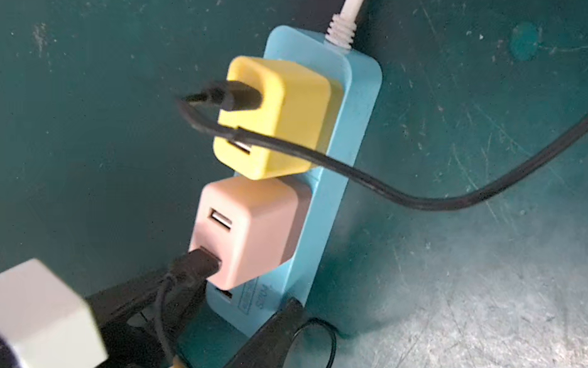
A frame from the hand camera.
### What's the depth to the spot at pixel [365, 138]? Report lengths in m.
0.229

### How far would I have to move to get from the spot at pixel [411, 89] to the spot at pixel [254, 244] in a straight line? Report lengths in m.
0.105

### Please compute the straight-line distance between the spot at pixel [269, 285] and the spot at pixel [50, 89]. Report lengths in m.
0.245

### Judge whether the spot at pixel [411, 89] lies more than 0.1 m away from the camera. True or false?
true

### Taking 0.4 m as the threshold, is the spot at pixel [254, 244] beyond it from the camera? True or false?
false

